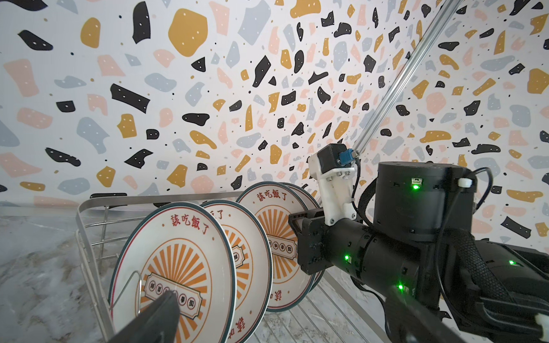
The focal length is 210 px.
How far from the camera would you say the spot at pixel (85, 333) is in inches? 9.6
Depth estimate for the spot at pixel (199, 63), please. [inches] 15.3
Which sits further from the lens, the spot at pixel (212, 3) or the spot at pixel (342, 239)? spot at pixel (212, 3)
Could you estimate how far the spot at pixel (456, 136) is from the camera in inches? 23.9
What's farther from the viewpoint: the spot at pixel (116, 102) or the spot at pixel (510, 137)? spot at pixel (510, 137)
If you measured straight from the spot at pixel (199, 63) to the spot at pixel (510, 137) with a ruler, what would you get in inches? 30.3
